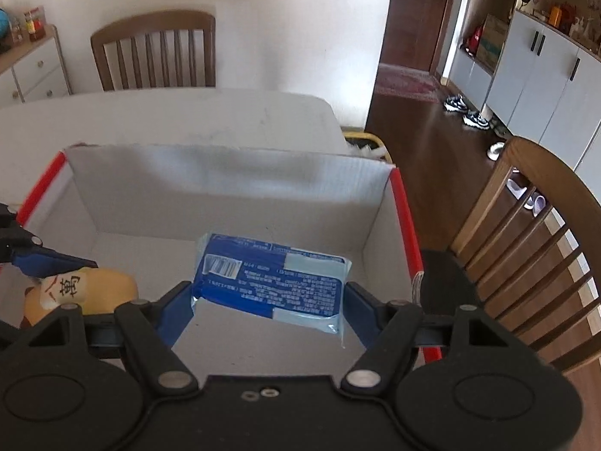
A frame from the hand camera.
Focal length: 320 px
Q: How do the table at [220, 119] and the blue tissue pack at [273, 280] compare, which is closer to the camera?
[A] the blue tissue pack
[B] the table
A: [A]
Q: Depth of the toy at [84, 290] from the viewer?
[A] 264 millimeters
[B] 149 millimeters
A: [B]
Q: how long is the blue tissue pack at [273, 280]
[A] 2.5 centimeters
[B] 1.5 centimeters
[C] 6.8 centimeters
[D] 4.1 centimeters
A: [C]
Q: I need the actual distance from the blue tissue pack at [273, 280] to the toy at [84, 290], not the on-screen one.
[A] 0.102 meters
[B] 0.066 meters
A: [A]
